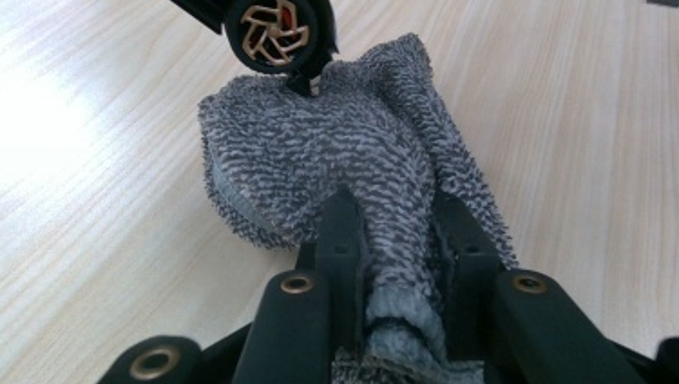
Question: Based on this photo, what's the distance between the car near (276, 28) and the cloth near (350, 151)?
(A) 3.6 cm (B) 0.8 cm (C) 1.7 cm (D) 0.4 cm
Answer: (A)

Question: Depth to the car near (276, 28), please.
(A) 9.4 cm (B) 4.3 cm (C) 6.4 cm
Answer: (A)

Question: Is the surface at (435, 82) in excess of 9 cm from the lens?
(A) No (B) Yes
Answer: (B)

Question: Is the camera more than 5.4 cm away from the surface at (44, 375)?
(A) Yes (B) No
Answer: (A)

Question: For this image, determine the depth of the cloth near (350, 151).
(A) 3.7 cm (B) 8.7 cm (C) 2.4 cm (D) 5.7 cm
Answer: (B)

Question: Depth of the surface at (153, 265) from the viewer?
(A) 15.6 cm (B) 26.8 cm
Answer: (A)

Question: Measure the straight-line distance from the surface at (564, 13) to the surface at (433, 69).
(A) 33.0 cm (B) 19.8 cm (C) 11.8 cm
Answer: (C)

